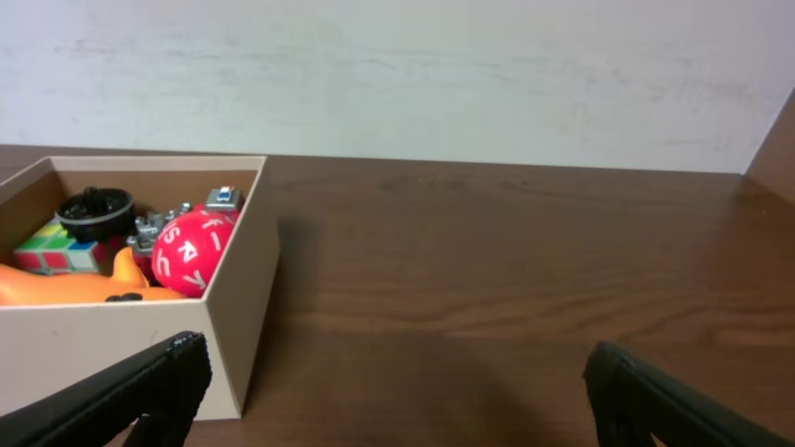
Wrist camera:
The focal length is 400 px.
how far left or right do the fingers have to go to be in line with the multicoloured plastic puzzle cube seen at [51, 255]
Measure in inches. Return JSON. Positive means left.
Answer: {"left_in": 10.3}
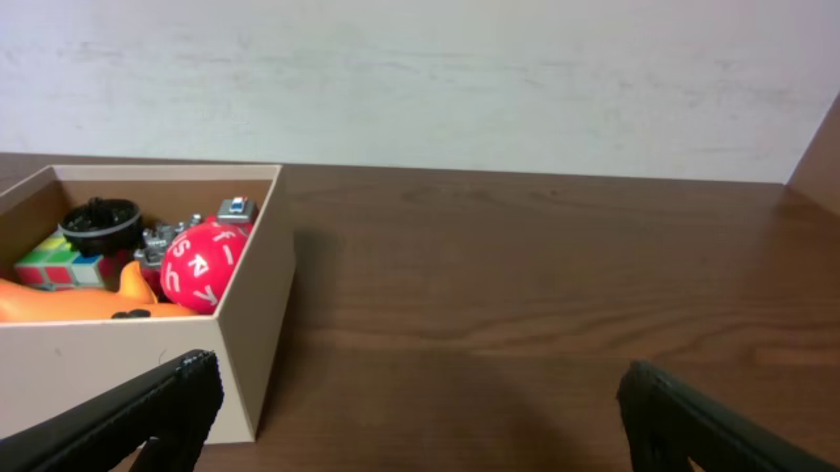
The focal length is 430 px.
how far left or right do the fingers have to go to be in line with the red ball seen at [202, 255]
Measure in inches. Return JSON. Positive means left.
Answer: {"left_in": 5.5}
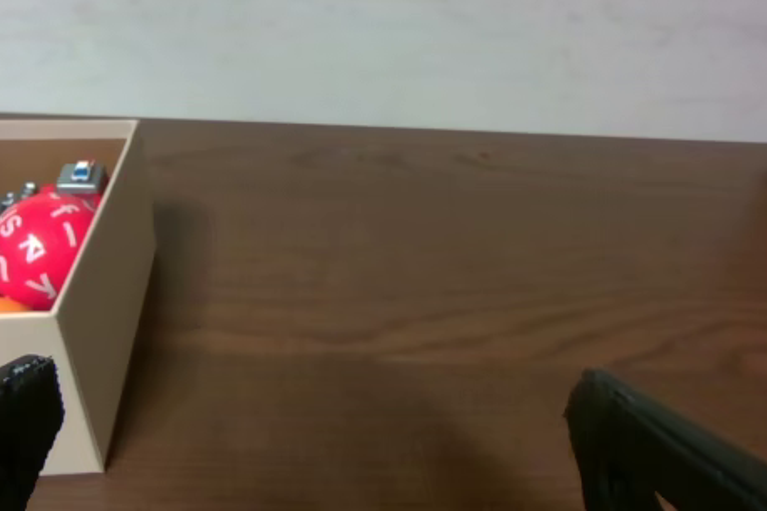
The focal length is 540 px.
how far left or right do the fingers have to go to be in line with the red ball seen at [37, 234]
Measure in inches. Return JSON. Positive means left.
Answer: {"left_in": 5.5}
